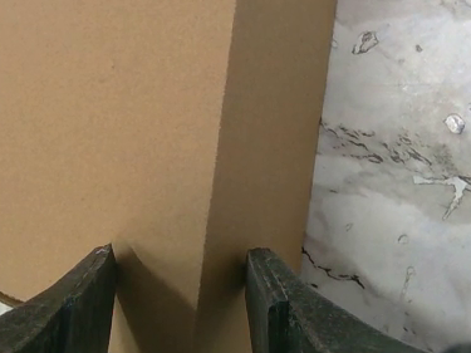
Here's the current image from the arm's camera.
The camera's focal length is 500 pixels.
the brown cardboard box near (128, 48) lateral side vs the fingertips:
Left
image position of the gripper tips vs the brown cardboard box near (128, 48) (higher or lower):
Lower
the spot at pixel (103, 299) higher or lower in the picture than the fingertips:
Lower
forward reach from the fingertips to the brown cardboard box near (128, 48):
4.8 cm
